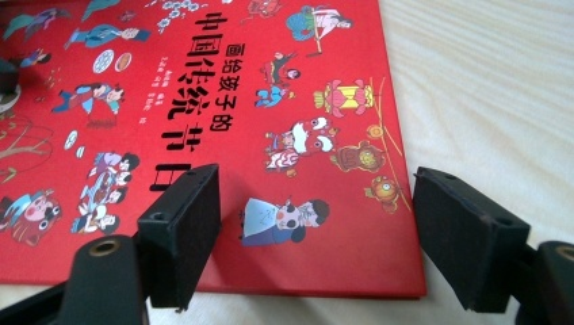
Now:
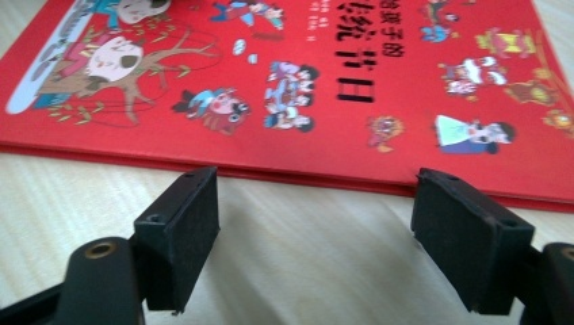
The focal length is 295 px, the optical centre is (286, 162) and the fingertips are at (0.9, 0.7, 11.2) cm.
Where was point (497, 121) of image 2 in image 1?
[312, 198]
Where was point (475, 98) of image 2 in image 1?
[295, 172]
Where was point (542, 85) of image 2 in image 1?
[371, 147]
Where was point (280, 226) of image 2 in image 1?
out of view
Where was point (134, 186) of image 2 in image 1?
out of view
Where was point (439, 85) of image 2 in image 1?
[259, 161]
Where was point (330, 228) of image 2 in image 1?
out of view
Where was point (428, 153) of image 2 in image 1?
[227, 248]
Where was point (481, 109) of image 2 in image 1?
[298, 185]
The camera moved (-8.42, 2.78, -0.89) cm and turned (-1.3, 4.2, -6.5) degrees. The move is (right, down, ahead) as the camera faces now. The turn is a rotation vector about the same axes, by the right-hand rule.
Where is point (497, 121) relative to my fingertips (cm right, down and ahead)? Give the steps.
In image 1: (312, 198)
Lens distortion: small
Without the rotation = (312, 198) rotated by (1.3, -4.2, 6.5) degrees = (286, 193)
Parallax in x = 286 - 497 = -211 px
Pixels from centre = 286 - 286 = 0 px
Depth = (focal length × move right - pixels from centre × move ahead) / parallax = (295 × (-8.42) - 0 × (-0.89)) / (-211) = (-2483.9 - 0) / (-211) = -2483.9 / (-211) = 11.8 cm
Right of the camera = (x - centre x) × depth / focal length = (497 - 286) × 11.8 / 295 = 8.4 cm
Down from the camera = (y - centre y) × depth / focal length = (121 - 162) × 11.8 / 295 = -1.6 cm
From the fingertips = (right, down, depth) - fingertips = (8.4, -1.6, 11.8) - (0.9, 0.7, 11.2) = (7.5, -2.3, 0.6) cm
Between the fingers? no
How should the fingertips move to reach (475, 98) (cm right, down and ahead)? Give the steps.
In image 1: (295, 172)
Lens distortion: small
Without the rotation = (295, 172) rotated by (1.3, -4.2, 6.5) degrees = (273, 165)
Parallax in x = 273 - 475 = -202 px
Pixels from centre = 273 - 286 = -13 px
Depth = (focal length × move right - pixels from centre × move ahead) / parallax = (295 × (-8.42) - (-13) × (-0.89)) / (-202) = (-2483.9 - 11.57) / (-202) = -2495.47 / (-202) = 12.4 cm
Right of the camera = (x - centre x) × depth / focal length = (475 - 286) × 12.4 / 295 = 7.9 cm
Down from the camera = (y - centre y) × depth / focal length = (98 - 162) × 12.4 / 295 = -2.7 cm
From the fingertips = (right, down, depth) - fingertips = (7.9, -2.7, 12.4) - (0.9, 0.7, 11.2) = (7.0, -3.4, 1.2) cm
Between the fingers? no
